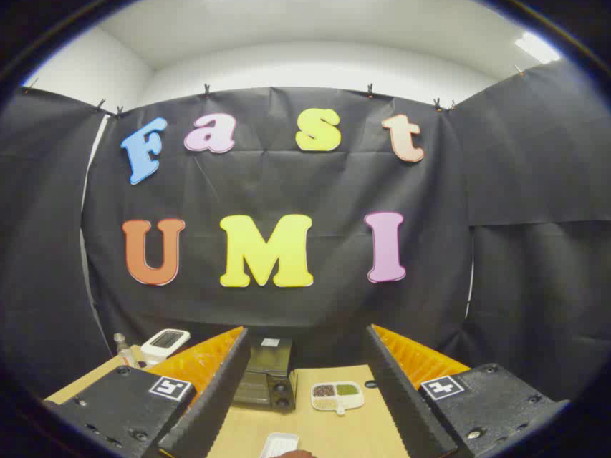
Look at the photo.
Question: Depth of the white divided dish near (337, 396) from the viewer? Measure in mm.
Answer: Roughly 501 millimetres

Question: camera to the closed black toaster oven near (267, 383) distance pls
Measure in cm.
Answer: Roughly 42.8 centimetres

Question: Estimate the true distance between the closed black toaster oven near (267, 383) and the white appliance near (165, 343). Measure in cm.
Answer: Roughly 41.3 centimetres

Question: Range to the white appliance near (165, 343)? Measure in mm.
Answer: Roughly 573 millimetres

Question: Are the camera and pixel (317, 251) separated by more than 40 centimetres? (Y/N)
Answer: Y

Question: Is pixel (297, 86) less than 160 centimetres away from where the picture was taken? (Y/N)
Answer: Y

